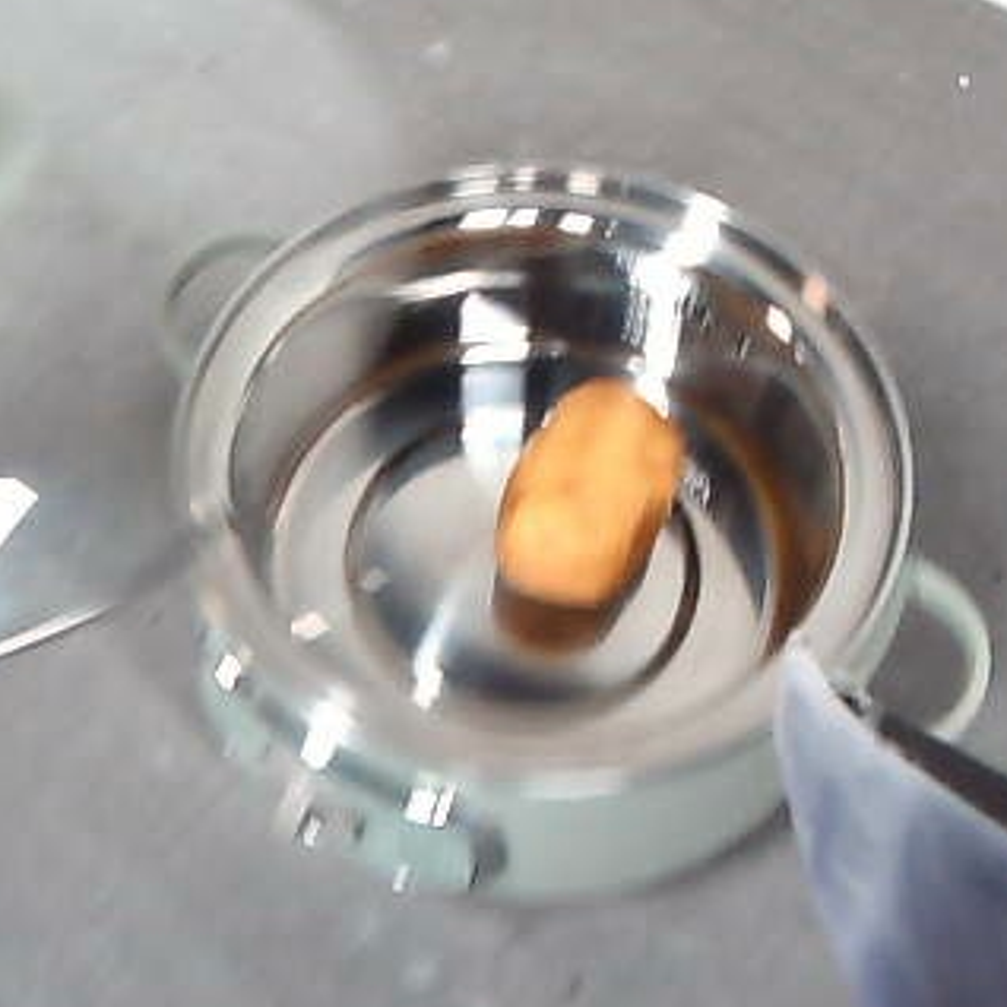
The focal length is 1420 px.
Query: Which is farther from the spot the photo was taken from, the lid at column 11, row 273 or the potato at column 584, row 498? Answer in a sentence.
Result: I'd go with the lid.
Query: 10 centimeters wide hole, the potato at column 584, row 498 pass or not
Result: yes
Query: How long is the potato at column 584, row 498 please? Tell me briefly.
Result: Around 8.3 centimeters, longest side.
